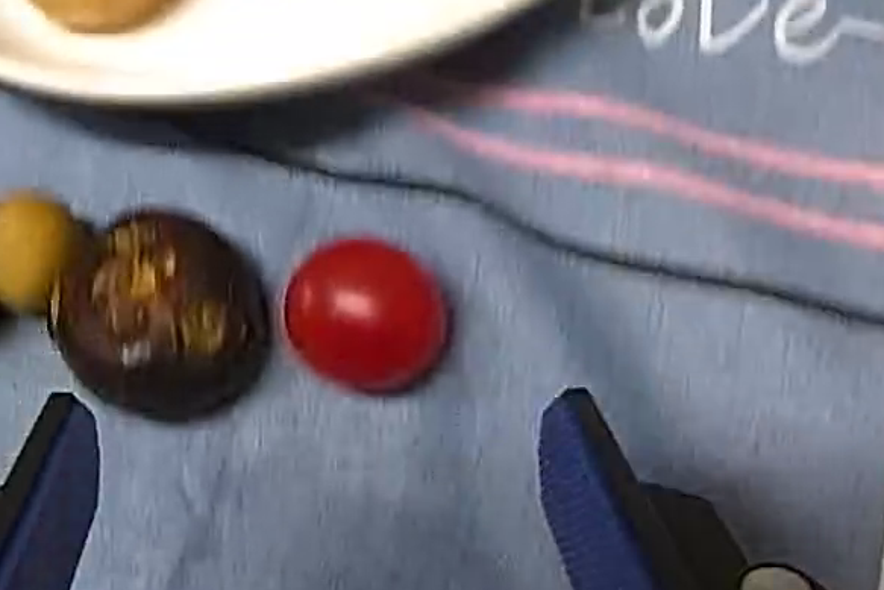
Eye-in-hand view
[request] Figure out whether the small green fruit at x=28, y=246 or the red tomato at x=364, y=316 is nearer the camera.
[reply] the red tomato
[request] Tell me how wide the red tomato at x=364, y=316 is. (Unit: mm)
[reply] 33 millimetres
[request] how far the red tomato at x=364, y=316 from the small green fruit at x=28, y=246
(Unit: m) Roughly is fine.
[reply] 0.08 metres
